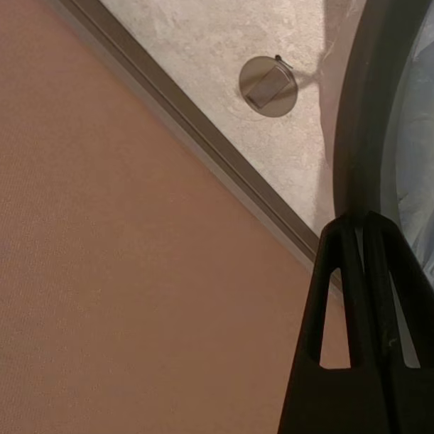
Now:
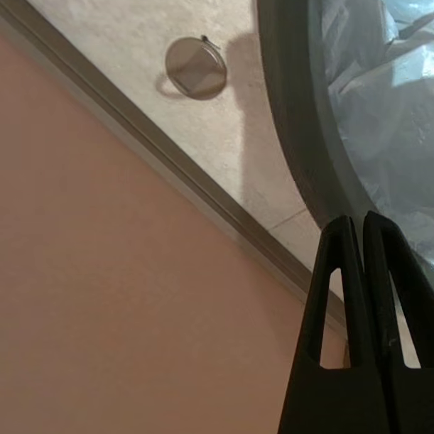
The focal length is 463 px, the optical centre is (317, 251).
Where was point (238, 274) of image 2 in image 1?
[295, 290]
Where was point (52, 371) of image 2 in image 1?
[112, 377]
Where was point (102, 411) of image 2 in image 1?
[154, 420]
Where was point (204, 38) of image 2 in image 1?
[278, 57]
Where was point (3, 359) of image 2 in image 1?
[69, 364]
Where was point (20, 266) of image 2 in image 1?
[90, 274]
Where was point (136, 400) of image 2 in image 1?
[187, 411]
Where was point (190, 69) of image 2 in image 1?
[261, 87]
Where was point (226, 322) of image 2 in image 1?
[279, 338]
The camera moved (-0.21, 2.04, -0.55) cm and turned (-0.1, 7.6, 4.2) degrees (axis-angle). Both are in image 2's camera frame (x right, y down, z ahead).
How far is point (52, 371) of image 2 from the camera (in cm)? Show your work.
Same point in image 1: (112, 377)
Lens distortion: small
Corrected for the turn = (112, 377) rotated by (0.1, -7.6, -4.2) degrees = (44, 403)
Disparity in y = 403 - 371 = 32 px
Pixels from centre = 403 - 251 = 152 px
Depth = (focal length · move down - pixels from centre · move ahead) / disparity = (463 · 2.04 - 152 · (-0.55)) / 32 = (944.52 - (-83.6)) / 32 = 1028.12 / 32 = 32.1 cm
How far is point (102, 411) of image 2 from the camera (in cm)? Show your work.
Same point in image 1: (154, 420)
Lens distortion: small
Corrected for the turn = (154, 420) rotated by (0.1, -7.6, -4.2) degrees = (95, 443)
Disparity in y = 443 - 411 = 32 px
Pixels from centre = 443 - 251 = 192 px
Depth = (focal length · move down - pixels from centre · move ahead) / disparity = (463 · 2.04 - 192 · (-0.55)) / 32 = (944.52 - (-105.6)) / 32 = 1050.12 / 32 = 32.8 cm
